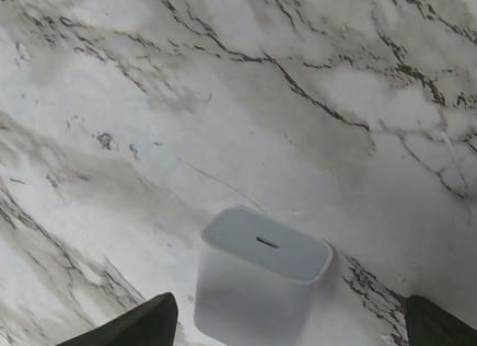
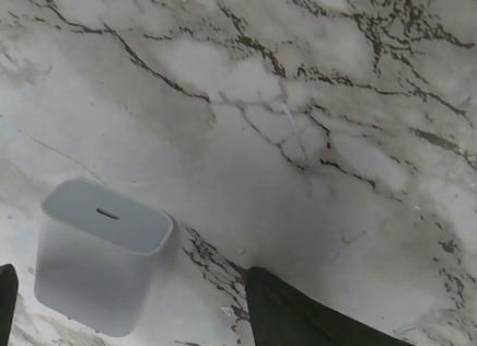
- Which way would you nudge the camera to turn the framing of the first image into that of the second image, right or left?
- right
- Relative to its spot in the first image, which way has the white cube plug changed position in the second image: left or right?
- left
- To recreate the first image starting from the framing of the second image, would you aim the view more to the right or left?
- left
